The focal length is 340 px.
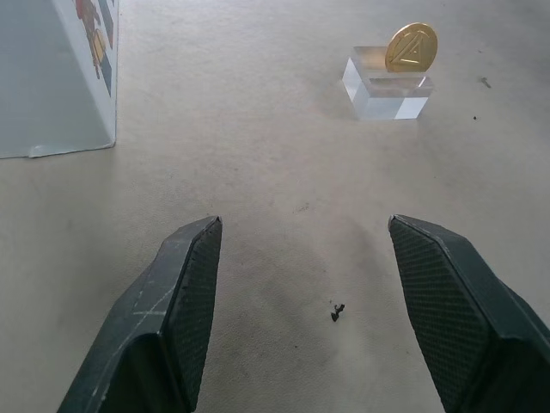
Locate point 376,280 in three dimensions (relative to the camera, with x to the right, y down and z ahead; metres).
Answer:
(0.033, 0.024, 0.112)

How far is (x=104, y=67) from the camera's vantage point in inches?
5.02

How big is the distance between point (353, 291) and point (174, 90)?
0.115 m

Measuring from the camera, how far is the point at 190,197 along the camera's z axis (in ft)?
0.398

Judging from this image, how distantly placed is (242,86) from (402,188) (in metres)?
0.087

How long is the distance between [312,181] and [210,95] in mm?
64

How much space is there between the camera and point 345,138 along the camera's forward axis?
15.2 cm

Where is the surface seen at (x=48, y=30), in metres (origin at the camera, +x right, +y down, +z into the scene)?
(-0.060, -0.047, 0.090)

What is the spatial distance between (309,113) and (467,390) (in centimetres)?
12.4

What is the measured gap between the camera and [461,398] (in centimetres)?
6.6

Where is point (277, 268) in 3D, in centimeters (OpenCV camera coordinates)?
(0.1, 1.9, 11.1)

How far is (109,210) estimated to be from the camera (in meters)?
0.114

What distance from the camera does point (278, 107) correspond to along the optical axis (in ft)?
0.515

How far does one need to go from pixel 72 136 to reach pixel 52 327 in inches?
2.52

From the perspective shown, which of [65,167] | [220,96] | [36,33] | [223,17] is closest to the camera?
[36,33]

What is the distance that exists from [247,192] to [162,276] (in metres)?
0.061

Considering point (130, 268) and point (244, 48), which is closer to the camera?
point (130, 268)

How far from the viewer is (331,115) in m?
0.159

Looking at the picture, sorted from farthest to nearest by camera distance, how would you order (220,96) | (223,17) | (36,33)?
(223,17) > (220,96) > (36,33)

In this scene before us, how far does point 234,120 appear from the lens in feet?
0.484

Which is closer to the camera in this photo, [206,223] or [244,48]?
[206,223]

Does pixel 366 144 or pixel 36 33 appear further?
pixel 366 144

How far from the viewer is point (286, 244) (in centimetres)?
11.6
